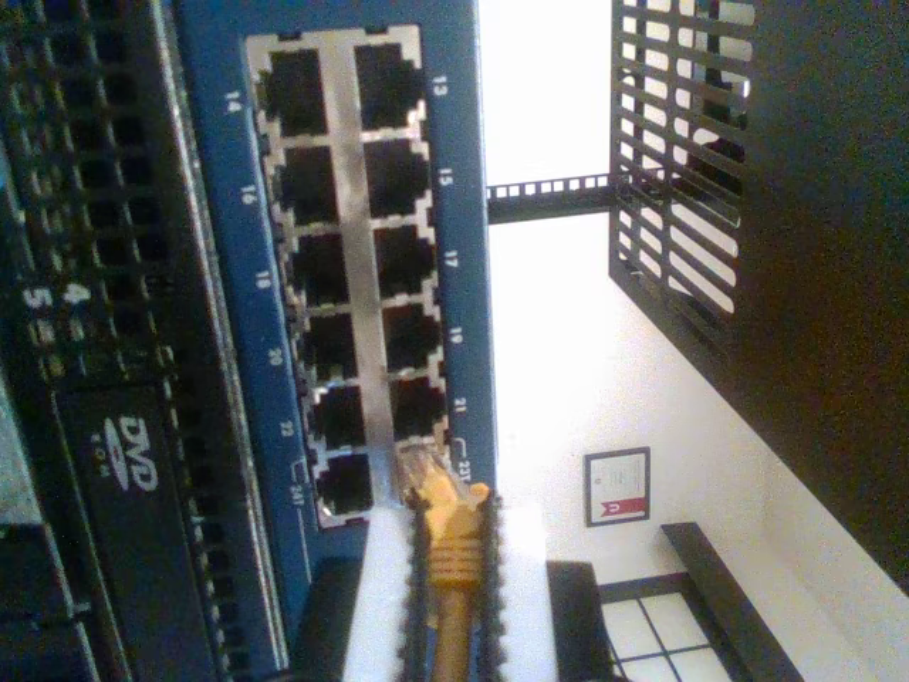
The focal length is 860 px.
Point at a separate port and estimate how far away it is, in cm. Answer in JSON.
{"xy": [405, 256], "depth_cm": 14.7}
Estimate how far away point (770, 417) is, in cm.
39.5
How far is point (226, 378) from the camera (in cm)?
13.9
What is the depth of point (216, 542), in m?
0.15
